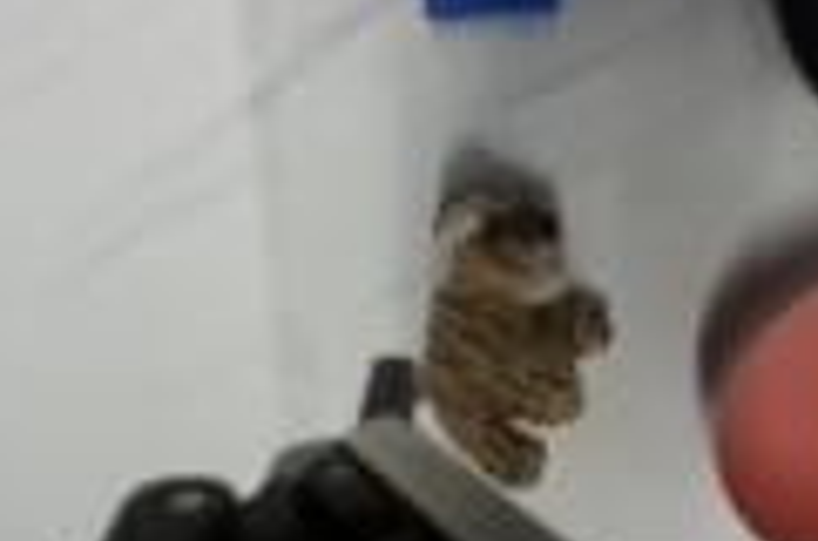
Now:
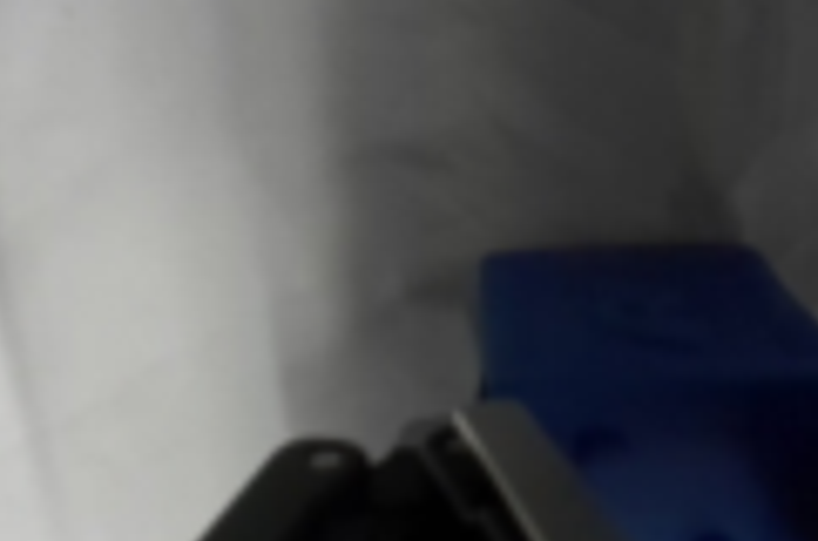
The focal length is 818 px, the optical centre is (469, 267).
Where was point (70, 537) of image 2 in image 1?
[223, 23]
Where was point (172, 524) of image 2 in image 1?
[273, 18]
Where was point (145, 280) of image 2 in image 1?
out of view
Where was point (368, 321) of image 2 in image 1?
out of view
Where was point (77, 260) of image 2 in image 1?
out of view
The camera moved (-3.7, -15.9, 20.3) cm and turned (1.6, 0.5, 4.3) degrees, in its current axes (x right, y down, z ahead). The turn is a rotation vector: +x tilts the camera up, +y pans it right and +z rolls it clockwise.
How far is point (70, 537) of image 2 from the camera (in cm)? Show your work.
Same point in image 1: (223, 23)
Lens distortion: small
With the camera's turn undone = (223, 23) rotated by (-1.6, -0.5, -4.3) degrees = (200, 66)
Disparity in y = 66 - 537 = -471 px
Pixels from centre = 66 - 267 = -201 px
Depth = (focal length · move down - pixels from centre · move ahead) / disparity = (818 · (-15.9) - (-201) · 20.3) / (-471) = (-13006.2 - (-4080.3)) / (-471) = -8925.9 / (-471) = 19.0 cm
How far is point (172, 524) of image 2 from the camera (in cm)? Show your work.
Same point in image 1: (273, 18)
Lens distortion: small
With the camera's turn undone = (273, 18) rotated by (-1.6, -0.5, -4.3) degrees = (250, 58)
Disparity in y = 58 - 524 = -466 px
Pixels from centre = 58 - 267 = -209 px
Depth = (focal length · move down - pixels from centre · move ahead) / disparity = (818 · (-15.9) - (-209) · 20.3) / (-466) = (-13006.2 - (-4242.7)) / (-466) = -8763.5 / (-466) = 18.8 cm
